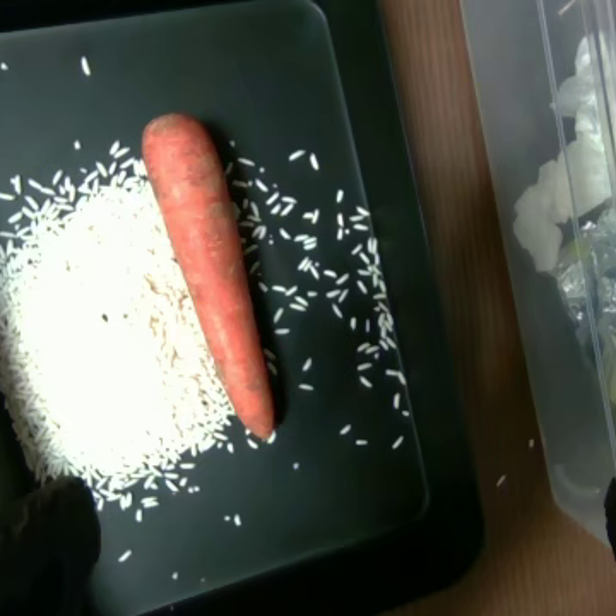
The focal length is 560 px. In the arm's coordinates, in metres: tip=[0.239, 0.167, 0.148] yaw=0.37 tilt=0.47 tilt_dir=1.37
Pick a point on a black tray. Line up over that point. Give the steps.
Black tray: at (356, 538)
Going straight down, the gripper lands at: (256, 368)
Gap right in the image ≈ 0.049 m
Gap up in the image ≈ -0.088 m
Image right, in the arm's axes = (cos(yaw), sin(yaw)) = (cos(0.37), sin(0.37)) = (0.932, 0.362)
Image up, in the arm's axes = (-sin(yaw), cos(yaw)) = (-0.362, 0.932)
Move = gap right * image right + gap up * image up = 0.049 * (0.932, 0.362) + (-0.088) * (-0.362, 0.932) = (0.078, -0.064) m
New position = tip + move = (0.239, 0.167) + (0.078, -0.064) = (0.317, 0.103) m
Distance to move = sqrt(0.078^2 + (-0.064)^2) = 0.101 m
Lined up before moving (within 0.02 m)? 0.101 >= 0.02, so no
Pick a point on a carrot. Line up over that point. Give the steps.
Carrot: at (178, 148)
Going straight down, the gripper lands at: (256, 368)
Gap right in the image ≈ -0.030 m
Gap up in the image ≈ 0.088 m
Image right, in the arm's axes = (cos(yaw), sin(yaw)) = (cos(0.37), sin(0.37)) = (0.932, 0.362)
Image up, in the arm's axes = (-sin(yaw), cos(yaw)) = (-0.362, 0.932)
Move = gap right * image right + gap up * image up = -0.030 * (0.932, 0.362) + 0.088 * (-0.362, 0.932) = (-0.060, 0.071) m
New position = tip + move = (0.239, 0.167) + (-0.060, 0.071) = (0.179, 0.238) m
Distance to move = sqrt((-0.060)^2 + 0.071^2) = 0.093 m
Lined up before moving (within 0.02 m)? 0.093 >= 0.02, so no
